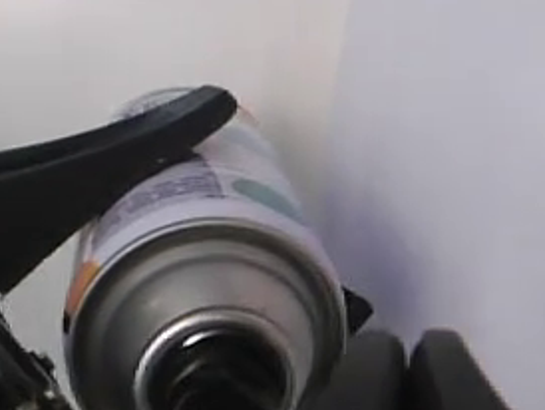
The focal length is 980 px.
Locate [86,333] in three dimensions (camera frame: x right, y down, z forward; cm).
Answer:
(-3.8, 2.7, 21.2)

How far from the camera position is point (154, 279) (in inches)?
8.21

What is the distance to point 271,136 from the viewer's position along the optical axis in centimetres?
36.5

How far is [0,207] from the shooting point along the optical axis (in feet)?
0.80

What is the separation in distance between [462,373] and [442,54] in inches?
7.23

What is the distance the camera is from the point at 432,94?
0.911ft

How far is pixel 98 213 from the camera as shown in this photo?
0.25 m

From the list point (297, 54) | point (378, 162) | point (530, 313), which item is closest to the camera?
point (530, 313)

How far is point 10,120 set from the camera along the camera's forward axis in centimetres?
69.9

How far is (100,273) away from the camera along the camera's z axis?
0.21m

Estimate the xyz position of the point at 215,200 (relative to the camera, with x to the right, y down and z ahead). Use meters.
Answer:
(-0.012, -0.001, 0.222)

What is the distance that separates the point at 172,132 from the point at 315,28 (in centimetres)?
10.3

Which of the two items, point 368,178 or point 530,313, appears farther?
point 368,178

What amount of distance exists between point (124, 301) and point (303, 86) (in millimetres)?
153

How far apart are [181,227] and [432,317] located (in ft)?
0.33

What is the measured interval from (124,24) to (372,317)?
0.822ft

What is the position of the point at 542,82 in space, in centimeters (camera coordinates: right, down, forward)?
(6.7, -3.0, 23.8)

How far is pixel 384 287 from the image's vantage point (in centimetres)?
30.3

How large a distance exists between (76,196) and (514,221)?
0.359 ft

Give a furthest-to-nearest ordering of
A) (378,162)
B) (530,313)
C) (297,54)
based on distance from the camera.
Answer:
(297,54)
(378,162)
(530,313)

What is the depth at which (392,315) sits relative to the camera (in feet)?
0.98

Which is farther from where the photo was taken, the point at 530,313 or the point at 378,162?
the point at 378,162
